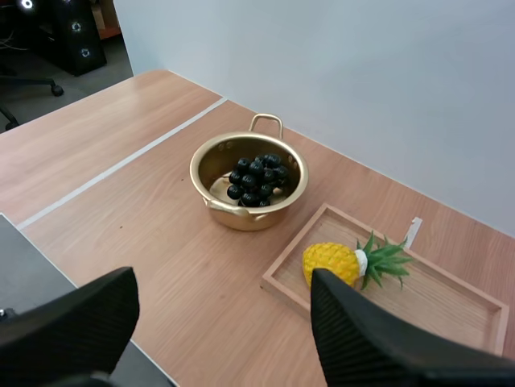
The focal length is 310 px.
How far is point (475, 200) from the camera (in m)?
0.487
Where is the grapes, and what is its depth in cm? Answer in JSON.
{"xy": [256, 180], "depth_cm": 43.3}
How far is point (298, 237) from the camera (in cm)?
42.5
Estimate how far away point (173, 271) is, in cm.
40.5
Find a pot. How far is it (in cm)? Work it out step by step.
Pixel: (211, 165)
Opposite edges: (225, 133), (277, 221)
Apparent size = sqrt((277 - 225)^2 + (221 - 133)^2) = 102 px
Physical size ≈ 16.1 cm
Depth = focal length * physical size / apparent size = 310 * 16.1 / 102 = 48.9 cm
